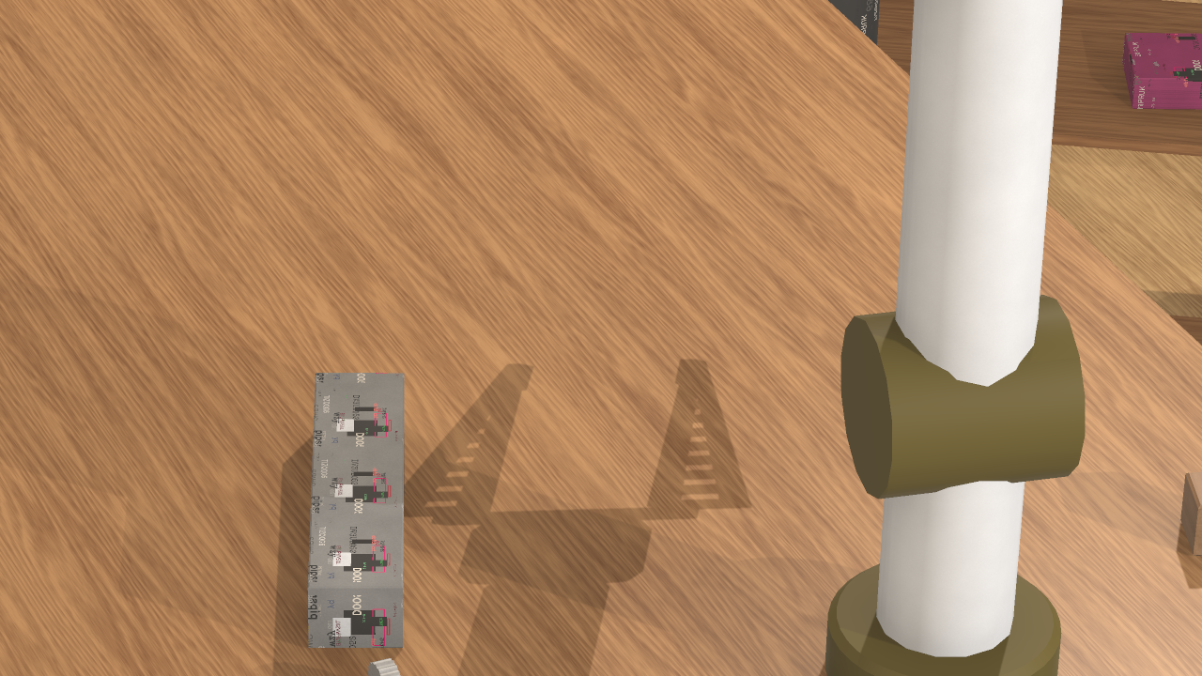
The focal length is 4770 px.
Question: From the box @ (357, 512), how far is pixel (400, 584)?
[A] 3 cm
[B] 6 cm
Answer: B

Question: The box @ (357, 512) is how far from the camera?
[A] 153 cm
[B] 363 cm
[C] 236 cm
Answer: C

Question: please estimate depth for pixel (1111, 453)
[A] 248 cm
[B] 454 cm
Answer: A

Question: Report the depth value at pixel (400, 584).
[A] 122 cm
[B] 231 cm
[C] 828 cm
[D] 437 cm
Answer: B

Question: Find the depth of pixel (943, 615).
[A] 512 cm
[B] 340 cm
[C] 226 cm
[D] 150 cm
Answer: C

Question: What distance separates pixel (918, 161) from pixel (943, 615)?
[A] 49 cm
[B] 24 cm
Answer: B

Question: I want to know how far pixel (918, 161) is from the camera.
[A] 303 cm
[B] 214 cm
Answer: B

